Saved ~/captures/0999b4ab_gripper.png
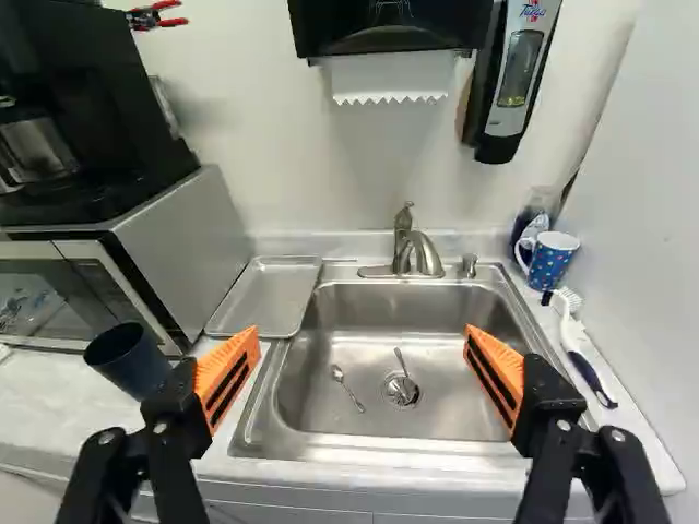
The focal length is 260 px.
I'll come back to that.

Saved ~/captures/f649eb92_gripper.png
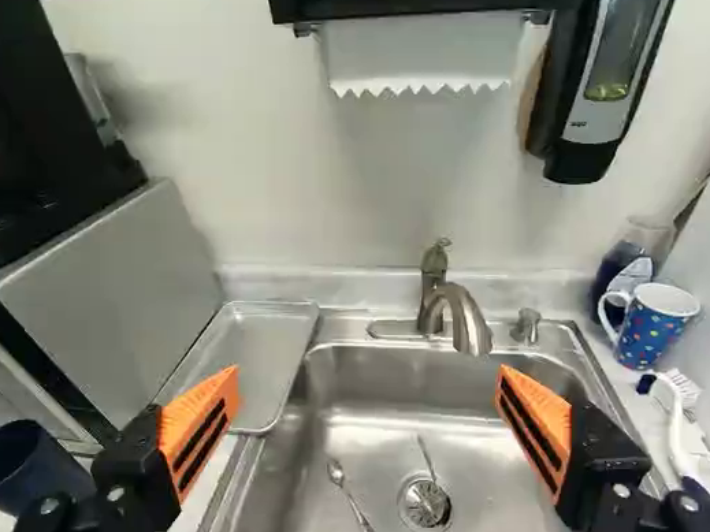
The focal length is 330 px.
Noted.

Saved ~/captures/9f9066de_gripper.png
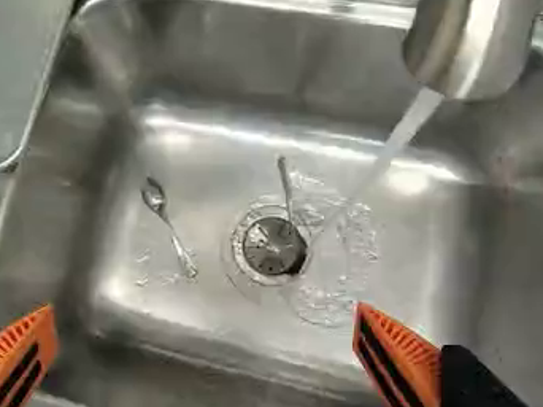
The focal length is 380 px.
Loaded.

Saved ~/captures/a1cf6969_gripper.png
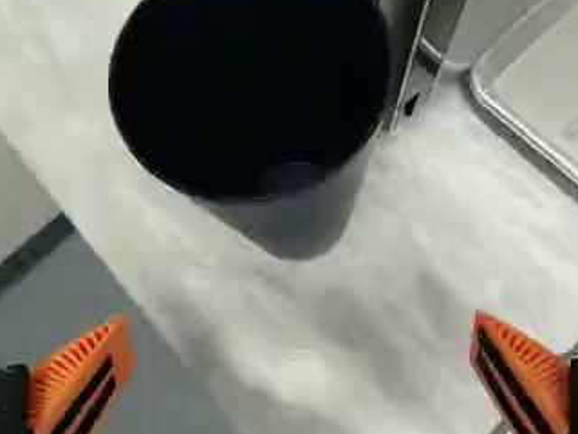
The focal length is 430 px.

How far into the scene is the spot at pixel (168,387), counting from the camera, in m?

approximately 1.080 meters

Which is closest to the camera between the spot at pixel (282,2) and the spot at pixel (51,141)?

the spot at pixel (282,2)

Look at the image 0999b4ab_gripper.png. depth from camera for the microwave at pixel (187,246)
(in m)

approximately 0.555 meters

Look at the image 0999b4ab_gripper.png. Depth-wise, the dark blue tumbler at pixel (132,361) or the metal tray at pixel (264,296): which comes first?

the dark blue tumbler

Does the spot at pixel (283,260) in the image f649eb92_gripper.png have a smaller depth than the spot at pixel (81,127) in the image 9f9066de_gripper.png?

no

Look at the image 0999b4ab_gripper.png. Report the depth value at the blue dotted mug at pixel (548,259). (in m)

approximately 0.630 meters

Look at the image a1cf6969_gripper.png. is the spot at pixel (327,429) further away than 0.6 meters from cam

no

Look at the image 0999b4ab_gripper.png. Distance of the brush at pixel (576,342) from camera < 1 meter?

yes

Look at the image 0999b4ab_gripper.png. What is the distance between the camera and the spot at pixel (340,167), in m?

approximately 0.714 meters

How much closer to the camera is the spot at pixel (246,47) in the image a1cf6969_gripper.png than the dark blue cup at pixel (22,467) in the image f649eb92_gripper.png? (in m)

0.140 meters

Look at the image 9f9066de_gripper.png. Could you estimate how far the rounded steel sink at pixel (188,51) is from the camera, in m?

approximately 0.462 meters

